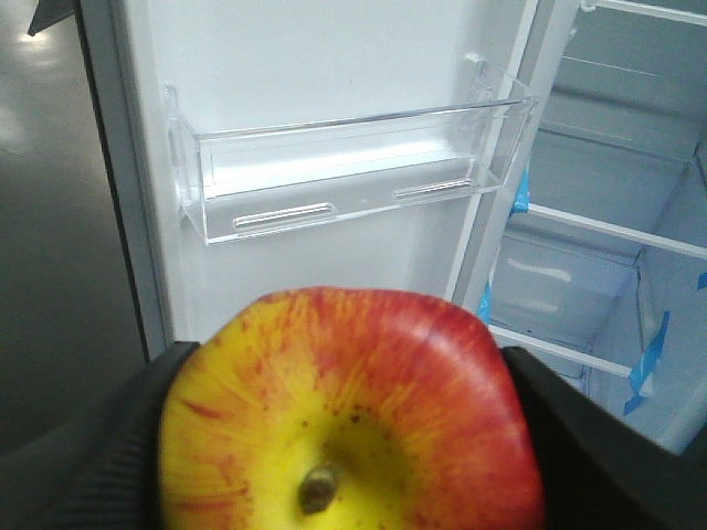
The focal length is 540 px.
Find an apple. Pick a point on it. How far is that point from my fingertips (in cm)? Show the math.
Where the fingertips would meet: at (350, 384), depth ≈ 12.0 cm
Apple: at (339, 409), depth ≈ 9.0 cm
Ahead = object depth - fingertip depth = 9.0 - 12.0 = -3.0 cm
Right of the fingertips ≈ -0.2 cm
Down from the fingertips ≈ -0.4 cm
Distance = √(ahead² + right² + down²) = √((-3.0)² + (-0.2)² + (-0.4)²) = 3.0 cm
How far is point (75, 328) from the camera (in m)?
1.567
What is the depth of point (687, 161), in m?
1.005
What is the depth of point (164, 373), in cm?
9.8
